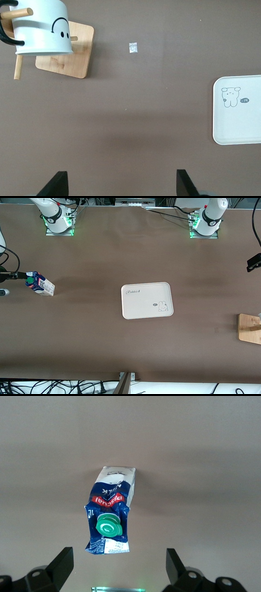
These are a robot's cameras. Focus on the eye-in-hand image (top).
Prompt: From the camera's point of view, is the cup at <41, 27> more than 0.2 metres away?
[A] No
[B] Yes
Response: B

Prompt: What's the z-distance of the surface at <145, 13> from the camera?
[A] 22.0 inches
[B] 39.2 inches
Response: A

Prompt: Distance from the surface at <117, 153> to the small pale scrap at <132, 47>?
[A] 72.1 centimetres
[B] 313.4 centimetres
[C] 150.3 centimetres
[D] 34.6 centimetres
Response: D

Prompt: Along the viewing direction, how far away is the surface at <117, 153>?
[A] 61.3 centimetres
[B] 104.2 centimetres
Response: A

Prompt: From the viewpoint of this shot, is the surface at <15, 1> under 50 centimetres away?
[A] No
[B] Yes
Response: B

